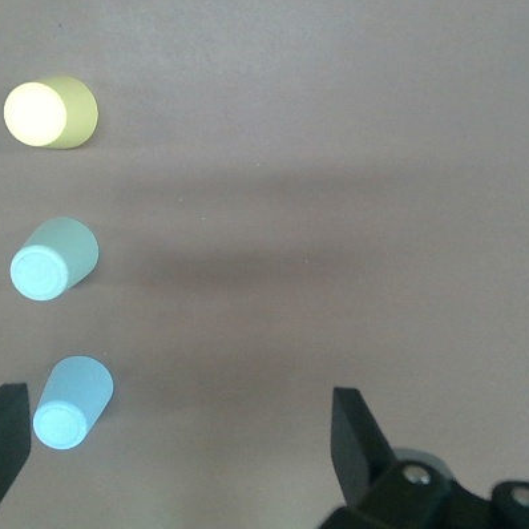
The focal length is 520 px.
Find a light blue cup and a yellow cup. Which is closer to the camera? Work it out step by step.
Light blue cup: at (73, 400), depth ≈ 52.8 cm
Yellow cup: at (51, 114), depth ≈ 45.6 cm
Comparison: 45.6 < 52.8
Closer to the camera: yellow cup
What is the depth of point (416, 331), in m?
0.59
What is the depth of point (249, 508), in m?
0.64
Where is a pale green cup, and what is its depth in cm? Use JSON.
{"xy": [53, 258], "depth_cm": 48.1}
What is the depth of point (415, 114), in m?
0.54
